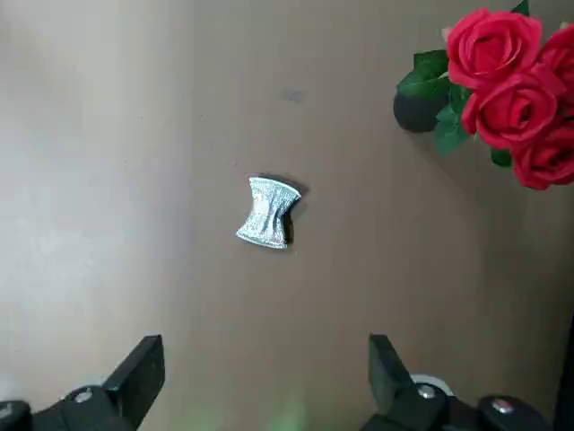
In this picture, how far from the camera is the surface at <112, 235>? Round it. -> Roughly 62 centimeters from the viewpoint.
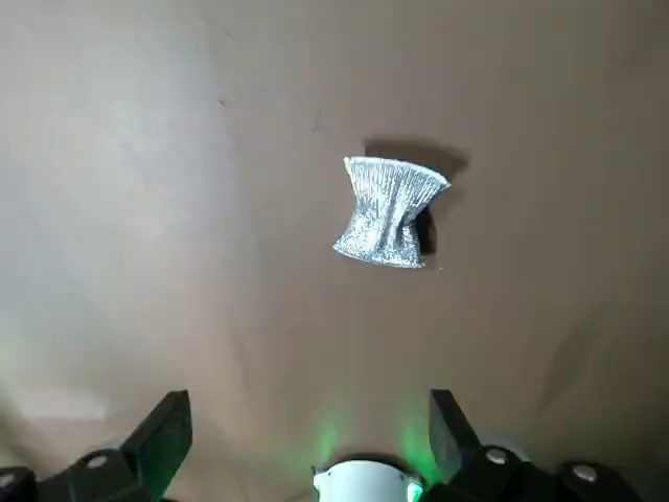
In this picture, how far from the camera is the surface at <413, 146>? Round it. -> Roughly 36 centimeters from the viewpoint.
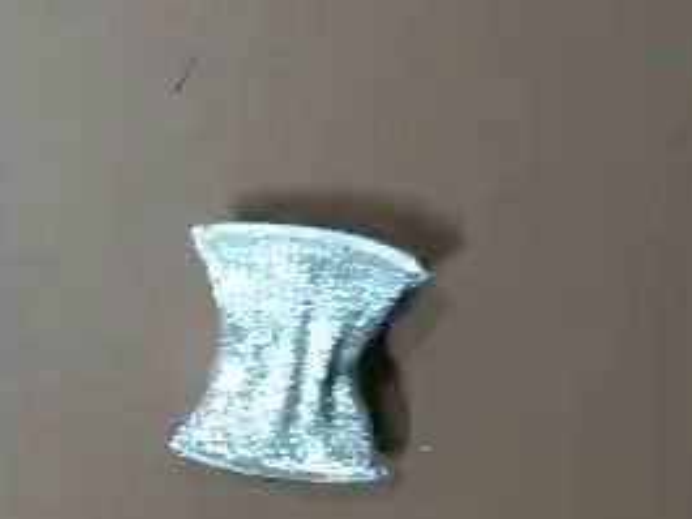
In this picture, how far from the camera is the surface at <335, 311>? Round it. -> Roughly 40 centimeters from the viewpoint.
